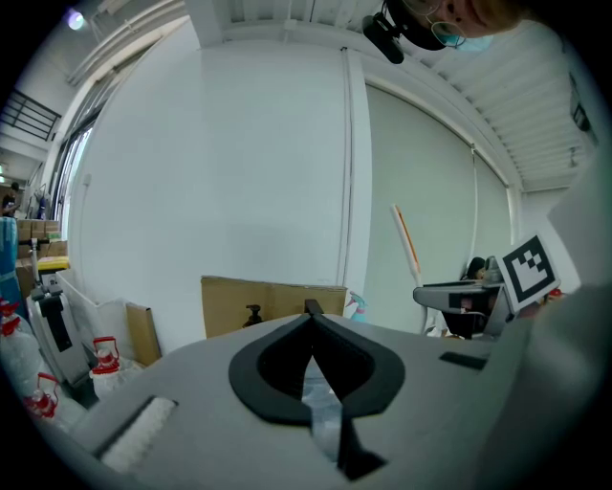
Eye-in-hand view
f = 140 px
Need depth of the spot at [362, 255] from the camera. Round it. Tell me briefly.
Around 59 cm.
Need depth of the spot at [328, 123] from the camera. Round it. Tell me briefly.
Around 58 cm.
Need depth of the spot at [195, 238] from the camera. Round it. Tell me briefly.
Around 51 cm.
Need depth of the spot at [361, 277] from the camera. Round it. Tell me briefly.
Around 60 cm.
